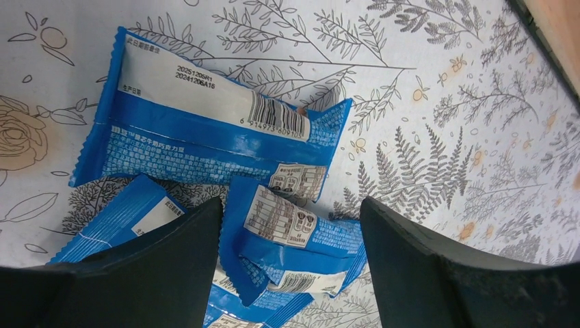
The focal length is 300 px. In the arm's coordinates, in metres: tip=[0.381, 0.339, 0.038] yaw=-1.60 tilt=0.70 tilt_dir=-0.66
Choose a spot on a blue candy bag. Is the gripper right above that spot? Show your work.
Blue candy bag: at (188, 129)
Spot straight below the gripper: (282, 195)
Gap right in the image ≈ -0.043 m
Gap up in the image ≈ 0.041 m
Image right, in the arm's axes = (cos(yaw), sin(yaw)) = (cos(-1.60), sin(-1.60)) = (-0.029, -1.000)
Image up, in the arm's axes = (-sin(yaw), cos(yaw)) = (1.000, -0.029)
Move = gap right × image right + gap up × image up = -0.043 × (-0.029, -1.000) + 0.041 × (1.000, -0.029) = (0.042, 0.042) m
Target = tip + move = (0.381, 0.339) + (0.042, 0.042) = (0.423, 0.381) m
Length of the move = √(0.042² + 0.042²) = 0.059 m
Lined up (within 0.02 m)? 0.059 ≥ 0.02, so no
